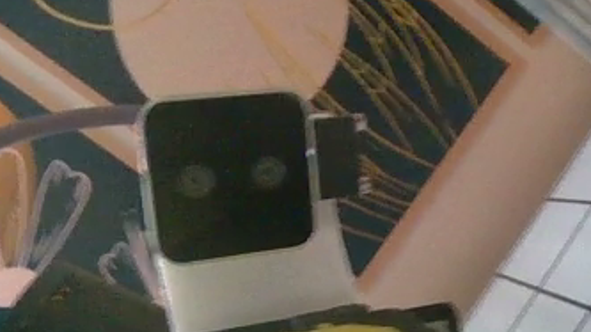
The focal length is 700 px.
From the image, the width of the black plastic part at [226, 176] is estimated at 4.1 centimetres.
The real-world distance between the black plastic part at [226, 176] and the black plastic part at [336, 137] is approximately 3.3 centimetres.
